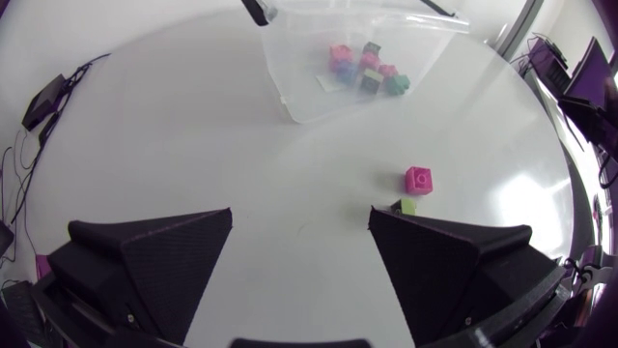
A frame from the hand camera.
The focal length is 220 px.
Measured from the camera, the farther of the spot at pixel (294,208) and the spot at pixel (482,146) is the spot at pixel (482,146).
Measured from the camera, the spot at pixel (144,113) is 12.2 inches away.
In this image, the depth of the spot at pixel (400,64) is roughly 9.8 inches.
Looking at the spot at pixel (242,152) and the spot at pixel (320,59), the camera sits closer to the spot at pixel (320,59).
